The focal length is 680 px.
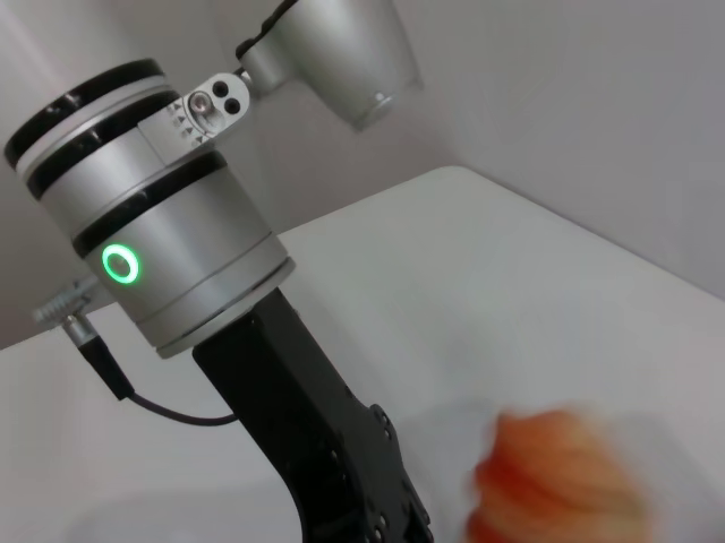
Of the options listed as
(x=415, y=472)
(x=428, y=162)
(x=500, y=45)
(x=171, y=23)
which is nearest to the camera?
(x=415, y=472)

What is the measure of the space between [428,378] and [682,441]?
165 millimetres

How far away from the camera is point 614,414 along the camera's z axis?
42.5cm

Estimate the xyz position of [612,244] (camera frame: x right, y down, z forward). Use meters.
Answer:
(0.203, -0.024, 0.579)

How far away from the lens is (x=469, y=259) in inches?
23.84

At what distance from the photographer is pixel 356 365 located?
0.51 meters

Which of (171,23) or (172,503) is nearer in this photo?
(172,503)

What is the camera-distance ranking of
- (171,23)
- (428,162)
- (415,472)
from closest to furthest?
(415,472), (428,162), (171,23)

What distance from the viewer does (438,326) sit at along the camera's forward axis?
0.53 meters

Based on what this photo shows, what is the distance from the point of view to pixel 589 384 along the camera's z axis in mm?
451

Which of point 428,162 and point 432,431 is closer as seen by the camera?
point 432,431

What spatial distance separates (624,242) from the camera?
1.873 ft

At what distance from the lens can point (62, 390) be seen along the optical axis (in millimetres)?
563

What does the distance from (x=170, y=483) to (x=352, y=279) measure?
0.786 feet

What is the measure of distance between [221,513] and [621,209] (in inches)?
14.88

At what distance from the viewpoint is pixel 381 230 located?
0.68m

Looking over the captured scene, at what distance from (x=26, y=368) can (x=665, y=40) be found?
1.842 feet

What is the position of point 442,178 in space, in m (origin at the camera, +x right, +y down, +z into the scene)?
(0.079, -0.104, 0.751)

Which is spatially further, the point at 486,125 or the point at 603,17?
the point at 486,125

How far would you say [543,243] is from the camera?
1.976ft

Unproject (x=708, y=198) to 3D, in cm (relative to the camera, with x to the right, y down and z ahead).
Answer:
(23.0, -5.1, 47.1)

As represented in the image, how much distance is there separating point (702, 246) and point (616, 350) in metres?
0.10

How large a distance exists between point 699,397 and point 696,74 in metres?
0.20
